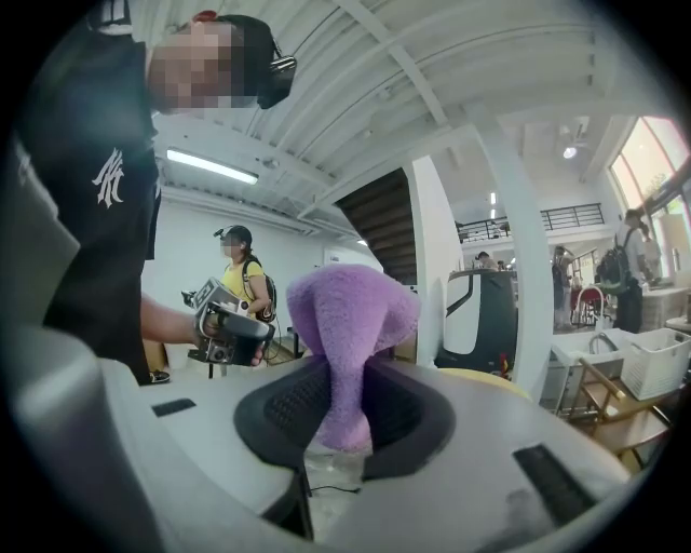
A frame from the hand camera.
### Distance, the cloth @ (346, 319) to the point at (211, 261)? Tell me briefly.
The distance is about 316 cm.

